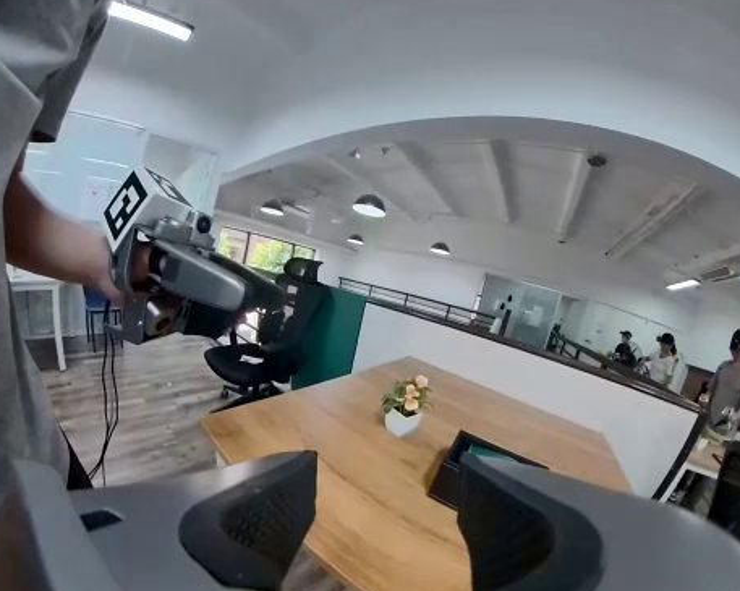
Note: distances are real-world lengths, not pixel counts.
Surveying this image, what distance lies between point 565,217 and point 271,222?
6.727 meters

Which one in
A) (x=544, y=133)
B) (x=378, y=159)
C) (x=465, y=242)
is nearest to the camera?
(x=544, y=133)

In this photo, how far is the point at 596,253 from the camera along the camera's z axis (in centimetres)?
449.5

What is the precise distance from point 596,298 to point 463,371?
5872 mm

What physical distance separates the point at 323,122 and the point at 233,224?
4.437 m

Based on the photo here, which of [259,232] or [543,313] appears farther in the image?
[259,232]

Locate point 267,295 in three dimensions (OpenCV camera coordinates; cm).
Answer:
(-9.9, -0.2, 23.3)

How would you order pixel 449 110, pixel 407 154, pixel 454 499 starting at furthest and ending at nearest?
pixel 407 154, pixel 449 110, pixel 454 499

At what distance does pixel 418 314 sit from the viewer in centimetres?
127.5

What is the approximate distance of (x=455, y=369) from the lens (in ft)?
3.674

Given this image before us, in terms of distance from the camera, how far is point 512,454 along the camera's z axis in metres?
0.378

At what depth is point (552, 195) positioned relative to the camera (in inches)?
153.00

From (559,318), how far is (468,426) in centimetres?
619.6

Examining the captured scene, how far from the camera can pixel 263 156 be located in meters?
2.482

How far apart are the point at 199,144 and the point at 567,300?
25.022 feet

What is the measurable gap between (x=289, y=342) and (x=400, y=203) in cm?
528.0

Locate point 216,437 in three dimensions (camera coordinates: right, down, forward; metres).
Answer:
(-0.309, 0.265, 0.390)

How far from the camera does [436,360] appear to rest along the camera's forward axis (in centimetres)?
118.7

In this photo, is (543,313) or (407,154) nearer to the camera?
(407,154)

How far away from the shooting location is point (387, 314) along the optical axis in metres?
1.380

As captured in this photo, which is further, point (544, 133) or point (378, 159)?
point (378, 159)

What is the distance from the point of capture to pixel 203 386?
70.34 inches

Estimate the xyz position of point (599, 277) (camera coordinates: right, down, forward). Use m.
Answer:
(5.356, -0.629, 4.410)
